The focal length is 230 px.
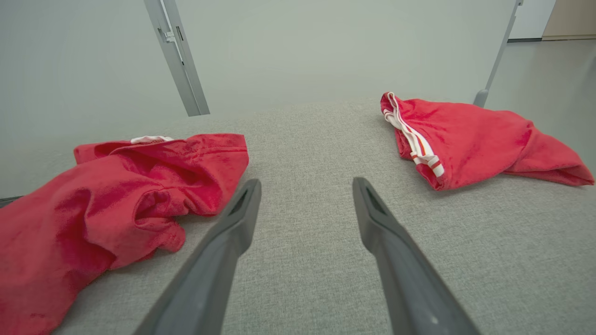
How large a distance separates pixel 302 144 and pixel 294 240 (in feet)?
0.495

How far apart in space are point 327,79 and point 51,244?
722 mm

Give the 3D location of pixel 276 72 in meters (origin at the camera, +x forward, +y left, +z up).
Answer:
(0.705, 0.061, 0.289)

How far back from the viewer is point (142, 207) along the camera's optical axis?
0.560 ft

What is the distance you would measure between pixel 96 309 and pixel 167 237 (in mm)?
73

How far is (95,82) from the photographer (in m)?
0.667

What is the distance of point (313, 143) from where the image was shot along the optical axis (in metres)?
0.317

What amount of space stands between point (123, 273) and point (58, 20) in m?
0.783

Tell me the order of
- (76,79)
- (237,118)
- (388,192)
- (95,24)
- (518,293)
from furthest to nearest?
(76,79)
(95,24)
(237,118)
(388,192)
(518,293)

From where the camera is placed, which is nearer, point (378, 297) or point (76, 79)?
point (378, 297)

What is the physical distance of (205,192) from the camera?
0.209 metres

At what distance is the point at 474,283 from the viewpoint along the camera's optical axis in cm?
16.5

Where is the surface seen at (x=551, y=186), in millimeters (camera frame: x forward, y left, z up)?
(233, -275, -21)

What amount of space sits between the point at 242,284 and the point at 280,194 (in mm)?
94

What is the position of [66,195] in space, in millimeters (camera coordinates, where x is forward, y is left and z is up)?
(153, 159, -20)

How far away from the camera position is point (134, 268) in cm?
18.8

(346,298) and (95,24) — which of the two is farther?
(95,24)

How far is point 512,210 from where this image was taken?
211 mm

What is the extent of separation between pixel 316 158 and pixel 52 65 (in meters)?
0.855

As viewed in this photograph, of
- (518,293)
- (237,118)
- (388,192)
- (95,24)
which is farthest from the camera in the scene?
(95,24)

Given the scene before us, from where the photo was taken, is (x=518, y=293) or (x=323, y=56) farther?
(x=323, y=56)

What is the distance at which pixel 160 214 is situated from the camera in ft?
0.599

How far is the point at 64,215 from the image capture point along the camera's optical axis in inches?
5.96
